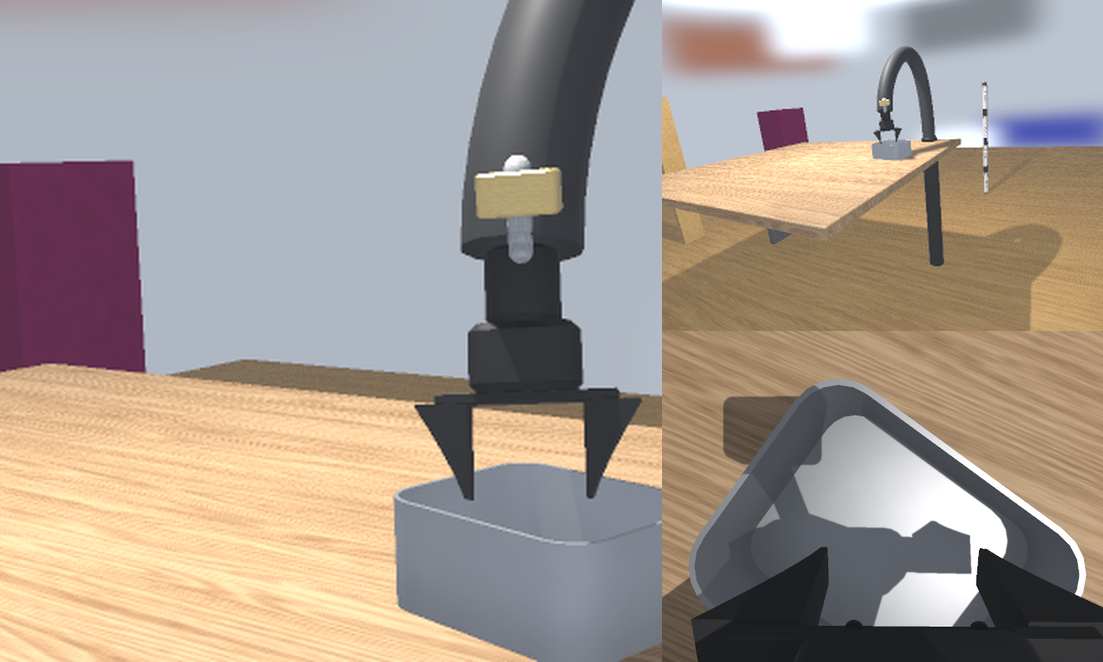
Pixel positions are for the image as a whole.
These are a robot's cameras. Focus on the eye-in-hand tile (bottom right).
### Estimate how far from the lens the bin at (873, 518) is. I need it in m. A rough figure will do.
0.22 metres

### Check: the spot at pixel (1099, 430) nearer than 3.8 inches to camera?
no

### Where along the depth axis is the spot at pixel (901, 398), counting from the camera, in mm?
222 millimetres

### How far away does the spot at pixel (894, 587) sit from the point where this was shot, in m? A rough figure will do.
0.22 metres

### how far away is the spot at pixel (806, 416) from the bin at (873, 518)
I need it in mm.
75 millimetres

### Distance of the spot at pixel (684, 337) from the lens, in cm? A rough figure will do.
23 centimetres

